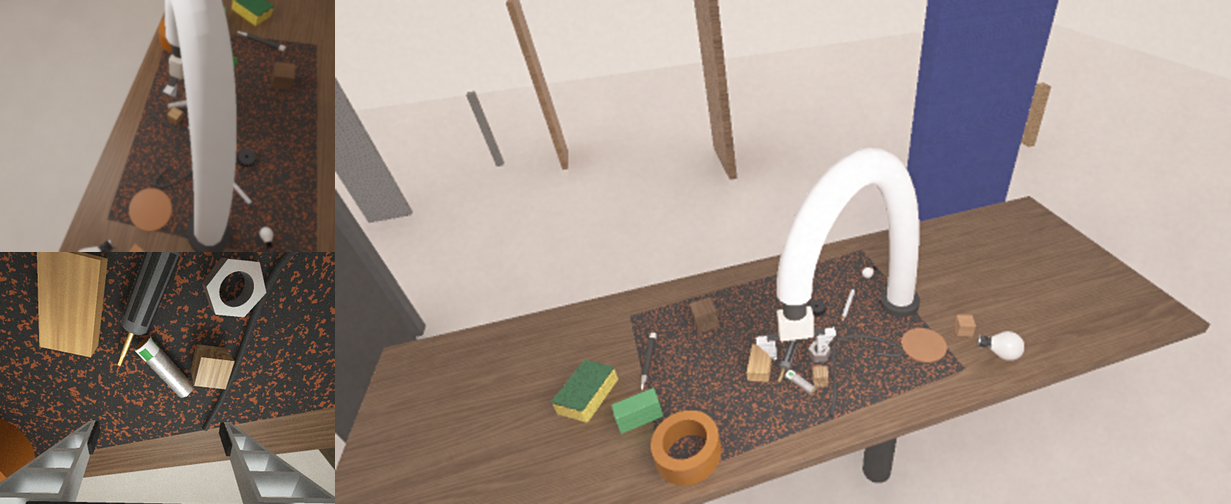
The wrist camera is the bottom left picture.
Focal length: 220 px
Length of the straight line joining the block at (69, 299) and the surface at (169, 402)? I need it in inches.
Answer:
5.4
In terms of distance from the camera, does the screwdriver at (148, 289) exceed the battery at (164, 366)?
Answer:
No
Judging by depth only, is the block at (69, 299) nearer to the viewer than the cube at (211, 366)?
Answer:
Yes
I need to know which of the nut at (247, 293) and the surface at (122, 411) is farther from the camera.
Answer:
surface at (122, 411)
